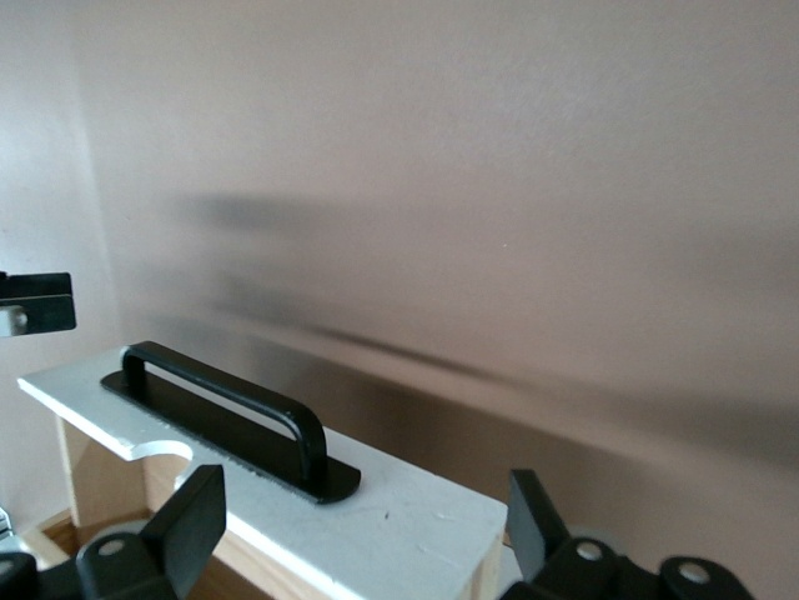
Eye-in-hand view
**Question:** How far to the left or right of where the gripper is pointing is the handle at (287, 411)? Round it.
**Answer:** left by 4 centimeters

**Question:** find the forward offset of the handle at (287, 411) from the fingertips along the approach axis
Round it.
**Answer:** 6 centimeters

